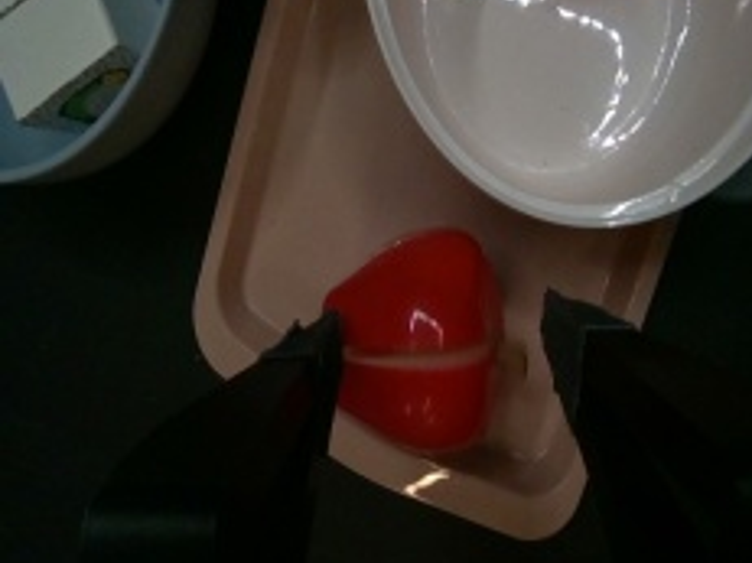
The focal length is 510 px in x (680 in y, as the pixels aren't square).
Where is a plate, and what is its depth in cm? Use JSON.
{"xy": [281, 161], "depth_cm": 19.2}
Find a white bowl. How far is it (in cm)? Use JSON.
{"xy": [600, 82], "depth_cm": 17.6}
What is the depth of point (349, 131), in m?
0.190
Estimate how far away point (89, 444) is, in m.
0.211
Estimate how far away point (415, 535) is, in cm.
19.9
